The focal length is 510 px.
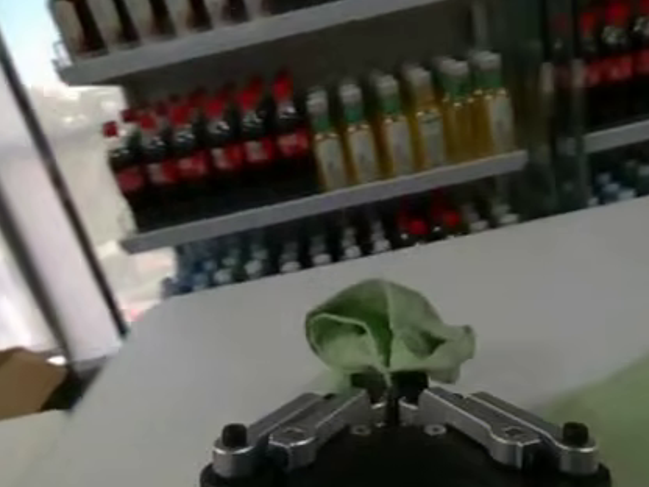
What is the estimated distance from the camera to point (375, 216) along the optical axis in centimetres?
132.8

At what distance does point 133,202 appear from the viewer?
113.8 centimetres

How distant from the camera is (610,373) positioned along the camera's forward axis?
1.104 feet

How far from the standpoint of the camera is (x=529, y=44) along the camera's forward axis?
3.095ft

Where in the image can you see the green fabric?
(383, 334)

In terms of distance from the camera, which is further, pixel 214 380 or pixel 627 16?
pixel 627 16

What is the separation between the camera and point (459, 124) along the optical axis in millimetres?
1071

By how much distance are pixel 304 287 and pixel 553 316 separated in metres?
0.258

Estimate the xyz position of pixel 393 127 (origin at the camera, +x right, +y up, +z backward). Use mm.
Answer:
(146, 241, -1065)

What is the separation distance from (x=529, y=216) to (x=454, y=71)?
35.7 centimetres

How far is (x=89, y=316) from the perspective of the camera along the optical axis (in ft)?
6.616

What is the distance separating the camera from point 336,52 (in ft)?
4.313

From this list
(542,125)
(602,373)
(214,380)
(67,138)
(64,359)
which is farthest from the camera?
(64,359)

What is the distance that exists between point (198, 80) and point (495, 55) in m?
0.742

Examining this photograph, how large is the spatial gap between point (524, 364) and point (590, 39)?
0.907 metres

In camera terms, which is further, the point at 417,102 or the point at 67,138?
the point at 67,138

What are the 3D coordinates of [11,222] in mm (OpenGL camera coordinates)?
(-1081, 72, -1846)

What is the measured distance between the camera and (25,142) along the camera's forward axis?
174.7cm
